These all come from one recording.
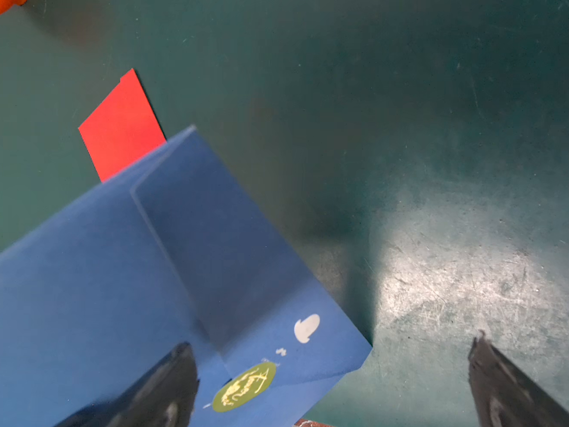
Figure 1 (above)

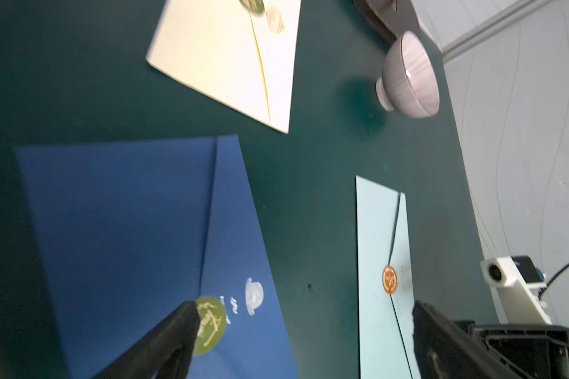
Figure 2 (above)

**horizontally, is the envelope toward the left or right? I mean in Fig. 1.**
left

